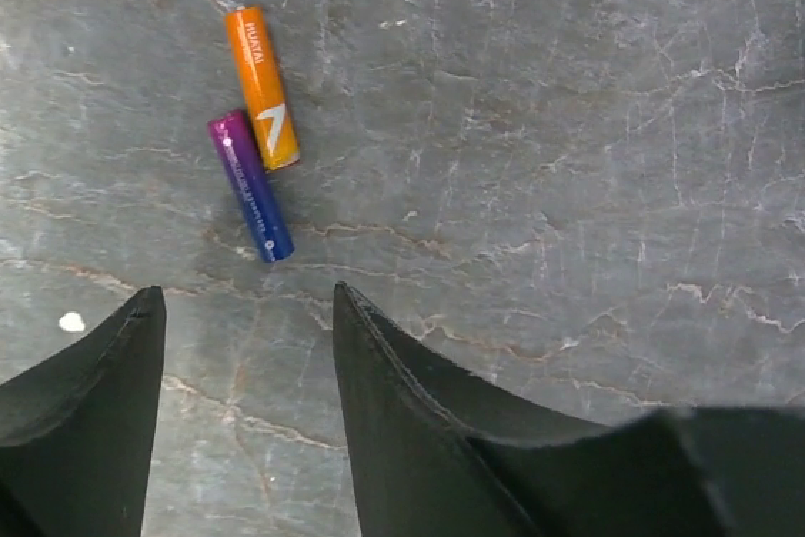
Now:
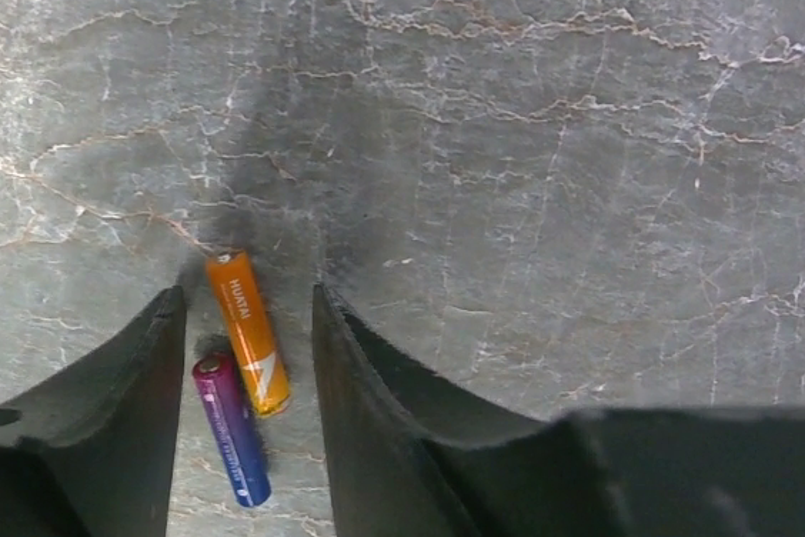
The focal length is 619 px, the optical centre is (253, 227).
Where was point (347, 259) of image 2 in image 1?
[347, 19]
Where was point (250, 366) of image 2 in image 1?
[261, 115]
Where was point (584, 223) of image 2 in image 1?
out of view
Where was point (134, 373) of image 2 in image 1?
on the gripper
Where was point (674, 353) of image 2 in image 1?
[638, 126]
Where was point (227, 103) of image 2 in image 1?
out of view
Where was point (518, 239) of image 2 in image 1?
[497, 4]
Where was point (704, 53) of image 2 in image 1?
out of view
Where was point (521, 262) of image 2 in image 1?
[501, 27]
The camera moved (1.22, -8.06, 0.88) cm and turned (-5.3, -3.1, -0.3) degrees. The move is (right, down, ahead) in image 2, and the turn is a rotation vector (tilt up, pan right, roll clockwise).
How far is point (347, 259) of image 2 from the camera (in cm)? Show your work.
In image 1: (347, 19)
Lens distortion: small
Corrected for the turn = (347, 19) rotated by (5.3, 3.1, 0.3) degrees = (387, -49)
Parallax in y = -49 − 259 = -308 px
Pixels from centre = -49 − 227 = -276 px
Depth = (focal length × move down − pixels from centre × move ahead) ÷ parallax = (619 × (-8.06) − (-276) × 0.88) ÷ (-308) = (-4989.14 − (-242.88)) ÷ (-308) = -4746.26 ÷ (-308) = 15.4 cm
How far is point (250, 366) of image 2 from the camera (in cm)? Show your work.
In image 1: (261, 115)
Lens distortion: small
Corrected for the turn = (261, 115) rotated by (5.3, 3.1, 0.3) degrees = (296, 54)
Parallax in y = 54 − 366 = -312 px
Pixels from centre = 54 − 227 = -173 px
Depth = (focal length × move down − pixels from centre × move ahead) ÷ parallax = (619 × (-8.06) − (-173) × 0.88) ÷ (-312) = (-4989.14 − (-152.24)) ÷ (-312) = -4836.9 ÷ (-312) = 15.5 cm
